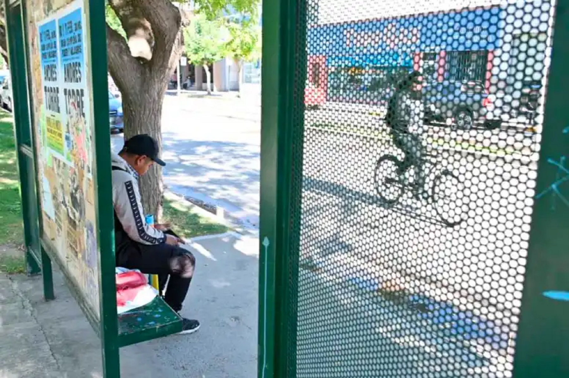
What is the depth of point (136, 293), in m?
3.105
